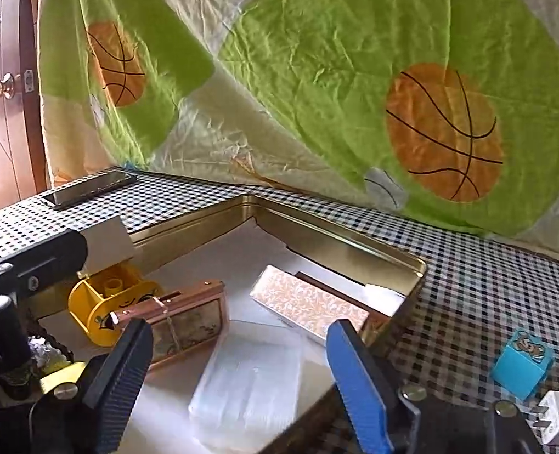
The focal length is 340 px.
A string stretched from the tin @ <344, 237> to point <278, 211> would measure 3.0 in.
Seen from the camera, of the tin @ <344, 237> and point <102, 332> the further one is the tin @ <344, 237>.
The camera sees point <278, 211> at a depth of 13.1 in.
The distance between the lens and point <317, 273> is 11.8 in.
As far as I can tell, point <18, 30> is 18.9 in from the camera.
The photo places point <365, 159> at a depth of 16.4 in.
Between point <260, 357> and point <334, 126>, the one more in the foreground is point <260, 357>.
